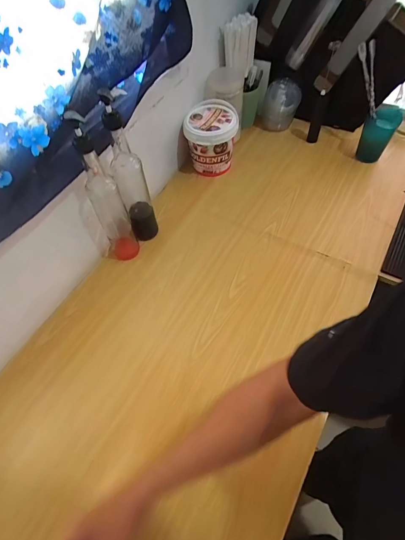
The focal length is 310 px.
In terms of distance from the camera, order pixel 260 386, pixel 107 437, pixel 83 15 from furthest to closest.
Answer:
pixel 107 437
pixel 83 15
pixel 260 386

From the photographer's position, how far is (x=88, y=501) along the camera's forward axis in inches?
20.93

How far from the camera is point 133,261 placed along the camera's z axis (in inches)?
28.17

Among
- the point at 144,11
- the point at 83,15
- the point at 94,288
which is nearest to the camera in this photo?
the point at 83,15

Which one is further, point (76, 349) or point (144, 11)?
point (76, 349)

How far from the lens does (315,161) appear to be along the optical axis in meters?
0.849

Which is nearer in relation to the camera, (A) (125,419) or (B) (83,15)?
(B) (83,15)

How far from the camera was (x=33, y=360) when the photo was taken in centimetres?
61.7

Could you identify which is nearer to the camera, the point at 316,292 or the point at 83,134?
the point at 83,134

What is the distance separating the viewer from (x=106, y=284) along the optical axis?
0.694 m

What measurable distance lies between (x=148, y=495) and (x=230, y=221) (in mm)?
584

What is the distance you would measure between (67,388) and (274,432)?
1.468ft

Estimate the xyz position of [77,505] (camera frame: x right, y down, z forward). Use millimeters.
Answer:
(-218, 412, 527)

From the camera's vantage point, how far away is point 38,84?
0.451 metres

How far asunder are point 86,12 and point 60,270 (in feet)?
1.434

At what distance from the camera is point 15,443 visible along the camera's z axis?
1.807 ft

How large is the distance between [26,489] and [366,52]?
1115 millimetres

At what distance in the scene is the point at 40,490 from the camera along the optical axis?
1.722ft

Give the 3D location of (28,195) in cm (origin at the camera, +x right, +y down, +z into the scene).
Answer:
(-28.7, -12.3, 51.6)

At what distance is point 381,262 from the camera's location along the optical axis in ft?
2.165

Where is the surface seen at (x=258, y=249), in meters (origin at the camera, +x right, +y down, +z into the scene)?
(0.128, -0.046, 0.716)

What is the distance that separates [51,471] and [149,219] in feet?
1.740

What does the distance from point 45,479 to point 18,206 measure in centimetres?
47.9
